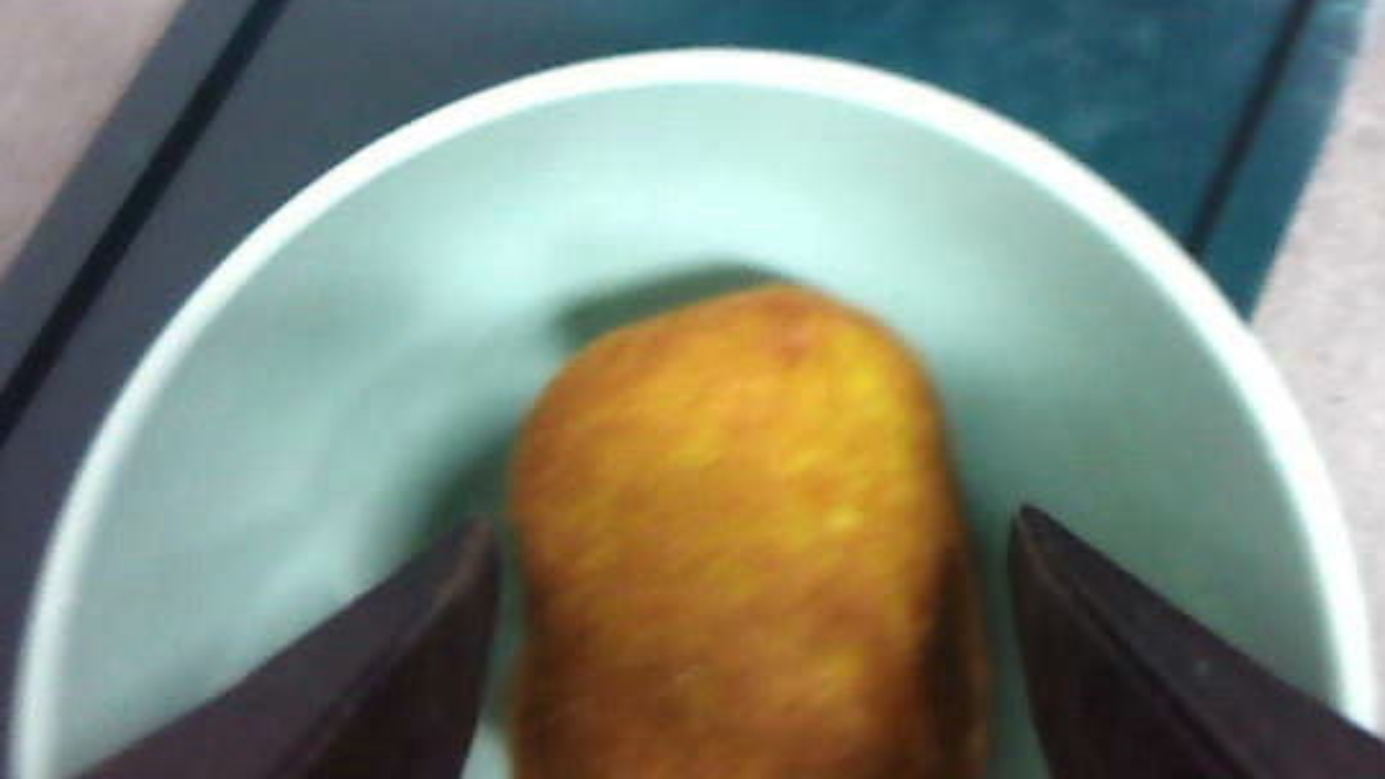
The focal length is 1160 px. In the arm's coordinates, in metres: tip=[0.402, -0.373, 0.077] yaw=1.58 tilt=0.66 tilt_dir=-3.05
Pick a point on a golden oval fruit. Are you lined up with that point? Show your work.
Golden oval fruit: at (746, 587)
Where the gripper would land if lowered straight down: (768, 547)
Error right in the image ≈ -0.003 m
Error up in the image ≈ -0.004 m
Image right, in the arm's axes = (cos(yaw), sin(yaw)) = (cos(1.58), sin(1.58)) = (-0.009, 1.000)
Image up, in the arm's axes = (-sin(yaw), cos(yaw)) = (-1.000, -0.009)
Move = error right * image right + error up * image up = -0.003 * (-0.009, 1.000) + (-0.004) * (-1.000, -0.009) = (0.004, -0.003) m
Goal = tip + move = (0.402, -0.373) + (0.004, -0.003) = (0.406, -0.376) m
Distance to move = sqrt(0.004^2 + (-0.003)^2) = 0.005 m
Lined up (within 0.02 m)? 0.005 < 0.02, so yes
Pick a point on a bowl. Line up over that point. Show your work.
Bowl: at (332, 394)
Where the gripper would land if lowered straight down: (768, 547)
Error right in the image ≈ -0.052 m
Error up in the image ≈ 0.018 m
Image right, in the arm's axes = (cos(yaw), sin(yaw)) = (cos(1.58), sin(1.58)) = (-0.009, 1.000)
Image up, in the arm's axes = (-sin(yaw), cos(yaw)) = (-1.000, -0.009)
Move = error right * image right + error up * image up = -0.052 * (-0.009, 1.000) + 0.018 * (-1.000, -0.009) = (-0.018, -0.052) m
Goal = tip + move = (0.402, -0.373) + (-0.018, -0.052) = (0.384, -0.425) m
Distance to move = sqrt((-0.018)^2 + (-0.052)^2) = 0.055 m
Already lined up (within 0.02 m)? 0.055 >= 0.02, so no
